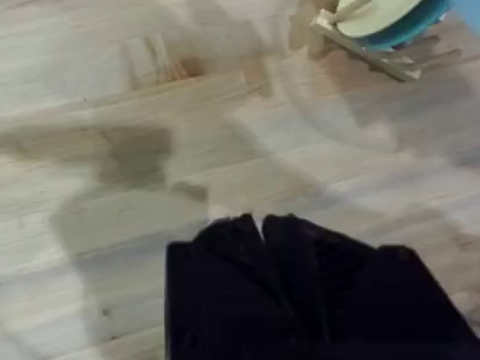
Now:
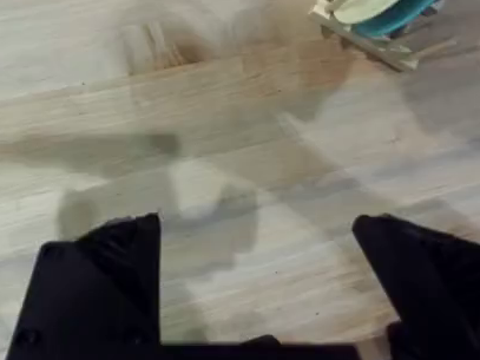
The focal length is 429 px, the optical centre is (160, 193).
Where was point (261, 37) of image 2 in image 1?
[263, 49]
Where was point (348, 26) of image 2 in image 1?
[352, 38]
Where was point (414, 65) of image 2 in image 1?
[417, 75]
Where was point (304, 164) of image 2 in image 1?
[307, 176]
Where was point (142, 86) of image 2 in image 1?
[144, 101]
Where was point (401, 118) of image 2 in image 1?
[403, 129]
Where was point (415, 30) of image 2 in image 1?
[418, 42]
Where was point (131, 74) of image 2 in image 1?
[133, 89]
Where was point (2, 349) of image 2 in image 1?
out of view
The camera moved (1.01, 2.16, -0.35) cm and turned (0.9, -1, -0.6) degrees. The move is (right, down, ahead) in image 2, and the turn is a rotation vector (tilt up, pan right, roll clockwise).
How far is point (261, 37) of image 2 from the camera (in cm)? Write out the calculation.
In image 1: (263, 49)
Lens distortion: small
With the camera's turn undone = (263, 49) rotated by (-0.9, 1, 0.6) degrees = (272, 57)
Parallax in y = 57 - 37 = 20 px
Pixels from centre = 57 - 193 = -136 px
Depth = (focal length * move down - pixels from centre * move ahead) / parallax = (429 * 2.16 - (-136) * (-0.35)) / 20 = (926.64 - 47.6) / 20 = 879.04 / 20 = 44.0 cm
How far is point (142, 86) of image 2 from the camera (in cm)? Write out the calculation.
In image 1: (144, 101)
Lens distortion: small
With the camera's turn undone = (144, 101) rotated by (-0.9, 1, 0.6) degrees = (152, 108)
Parallax in y = 108 - 86 = 22 px
Pixels from centre = 108 - 193 = -85 px
Depth = (focal length * move down - pixels from centre * move ahead) / parallax = (429 * 2.16 - (-85) * (-0.35)) / 22 = (926.64 - 29.75) / 22 = 896.89 / 22 = 40.8 cm
